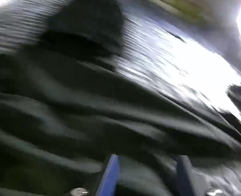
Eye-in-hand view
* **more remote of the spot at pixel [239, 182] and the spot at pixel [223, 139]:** the spot at pixel [223, 139]
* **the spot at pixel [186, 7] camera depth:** 145cm
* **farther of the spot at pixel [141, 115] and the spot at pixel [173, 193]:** the spot at pixel [141, 115]
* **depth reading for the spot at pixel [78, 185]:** 18cm
